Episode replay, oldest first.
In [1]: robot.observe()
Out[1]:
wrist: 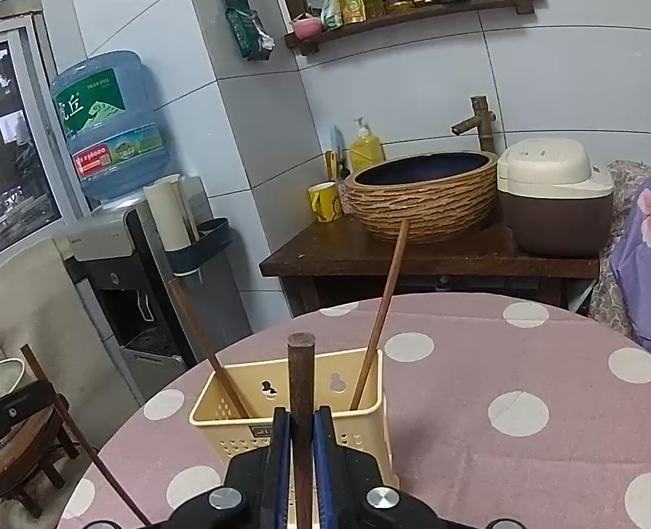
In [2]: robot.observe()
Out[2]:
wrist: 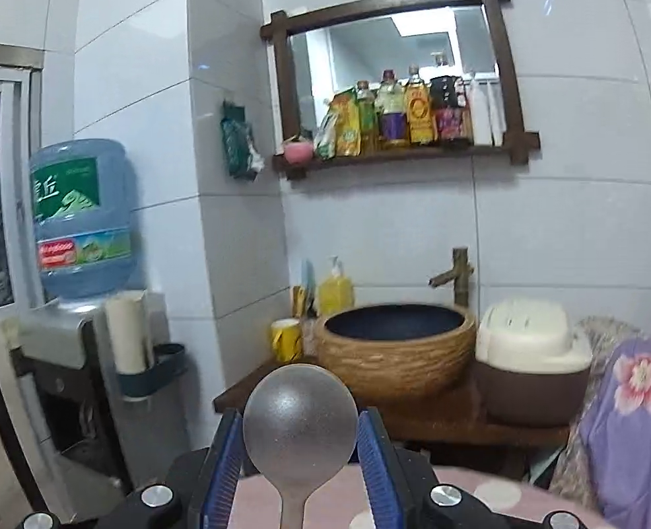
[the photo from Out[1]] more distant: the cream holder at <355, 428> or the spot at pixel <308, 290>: the spot at pixel <308, 290>
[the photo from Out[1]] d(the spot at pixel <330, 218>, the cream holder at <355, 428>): 997 millimetres
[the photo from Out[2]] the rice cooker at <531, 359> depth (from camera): 607 millimetres
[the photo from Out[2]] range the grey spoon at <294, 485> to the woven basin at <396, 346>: 677 millimetres
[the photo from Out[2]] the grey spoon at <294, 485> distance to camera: 110 millimetres
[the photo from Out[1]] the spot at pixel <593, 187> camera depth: 586 millimetres
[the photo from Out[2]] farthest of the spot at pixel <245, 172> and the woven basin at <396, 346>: the spot at pixel <245, 172>
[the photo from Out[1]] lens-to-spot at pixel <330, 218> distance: 1218 millimetres
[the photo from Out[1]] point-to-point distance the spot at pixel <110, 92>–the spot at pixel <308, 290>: 717 millimetres
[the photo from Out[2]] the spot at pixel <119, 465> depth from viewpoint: 802 millimetres
